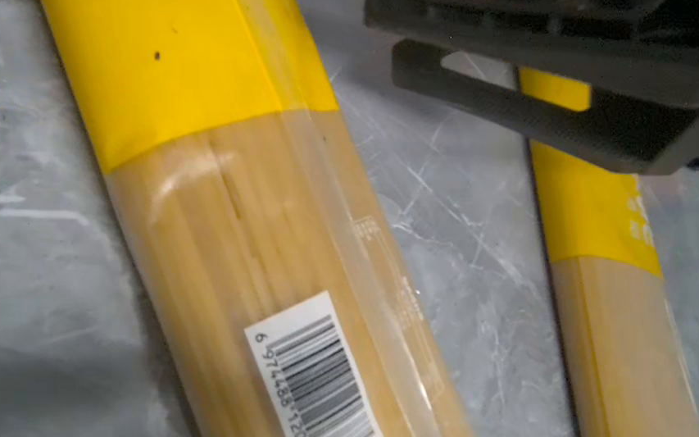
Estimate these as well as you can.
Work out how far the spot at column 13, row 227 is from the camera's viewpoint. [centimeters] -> 11.7
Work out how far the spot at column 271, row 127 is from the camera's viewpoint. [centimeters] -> 13.8
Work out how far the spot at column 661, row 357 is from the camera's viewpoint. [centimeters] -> 27.4
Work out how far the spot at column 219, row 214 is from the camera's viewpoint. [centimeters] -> 12.6
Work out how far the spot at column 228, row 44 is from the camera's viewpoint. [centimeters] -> 13.9
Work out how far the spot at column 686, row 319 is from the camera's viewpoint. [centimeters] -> 39.3
